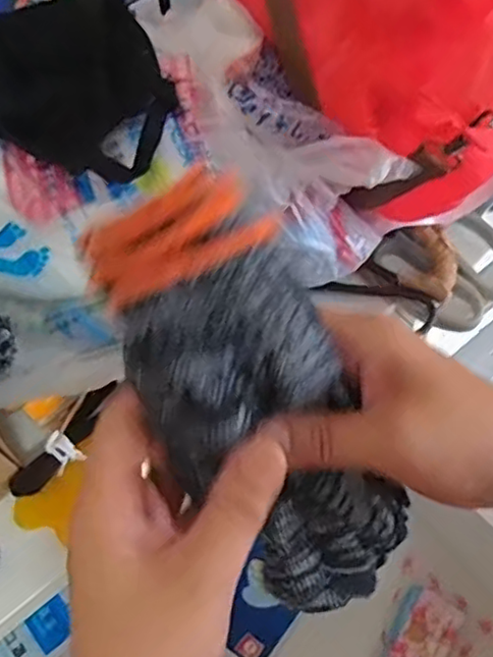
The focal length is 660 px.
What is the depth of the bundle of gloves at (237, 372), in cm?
23.7
